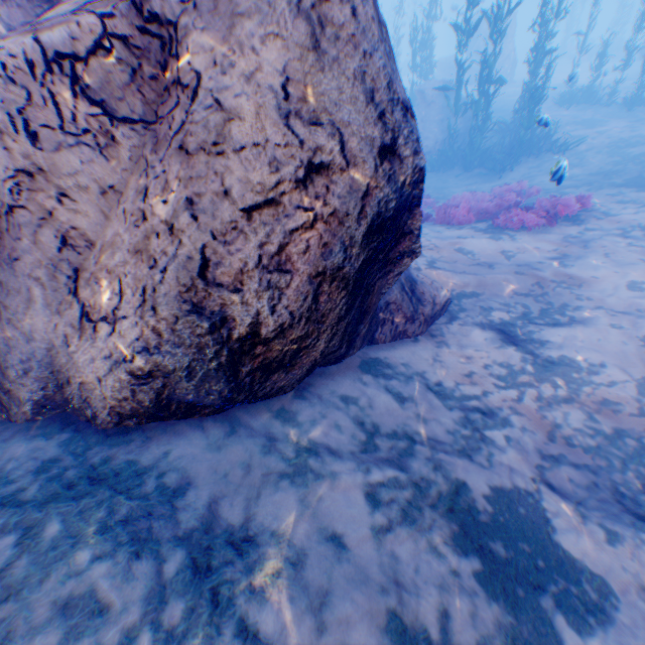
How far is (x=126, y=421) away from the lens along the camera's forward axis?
2670 millimetres

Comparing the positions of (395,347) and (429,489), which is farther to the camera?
(395,347)

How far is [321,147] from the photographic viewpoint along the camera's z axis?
2.21m

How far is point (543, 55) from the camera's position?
12.7m

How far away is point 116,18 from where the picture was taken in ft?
7.19

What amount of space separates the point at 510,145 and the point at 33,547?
18.0 m

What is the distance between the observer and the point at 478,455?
3361 millimetres

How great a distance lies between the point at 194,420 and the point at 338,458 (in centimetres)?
130

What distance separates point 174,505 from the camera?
2297 mm

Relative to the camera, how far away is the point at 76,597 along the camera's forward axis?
1883 mm

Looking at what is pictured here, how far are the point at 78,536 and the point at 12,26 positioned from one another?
216 inches

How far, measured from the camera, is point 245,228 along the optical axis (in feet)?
7.30

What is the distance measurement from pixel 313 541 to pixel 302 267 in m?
1.93

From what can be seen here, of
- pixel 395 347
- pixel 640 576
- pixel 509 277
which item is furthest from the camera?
pixel 509 277

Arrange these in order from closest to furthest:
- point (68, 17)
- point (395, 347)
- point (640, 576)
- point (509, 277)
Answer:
1. point (68, 17)
2. point (640, 576)
3. point (395, 347)
4. point (509, 277)

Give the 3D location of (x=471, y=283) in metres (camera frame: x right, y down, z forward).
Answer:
(2.86, -0.75, 6.21)

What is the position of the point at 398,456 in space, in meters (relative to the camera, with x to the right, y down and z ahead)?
(0.71, 1.25, 3.02)

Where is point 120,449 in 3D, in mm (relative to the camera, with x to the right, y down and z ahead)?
(-1608, 1015, 2566)

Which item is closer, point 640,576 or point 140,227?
point 140,227

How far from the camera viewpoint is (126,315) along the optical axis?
7.68ft

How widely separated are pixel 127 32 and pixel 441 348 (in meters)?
4.64

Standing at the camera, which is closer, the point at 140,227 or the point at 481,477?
the point at 140,227

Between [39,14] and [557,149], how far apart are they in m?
16.4
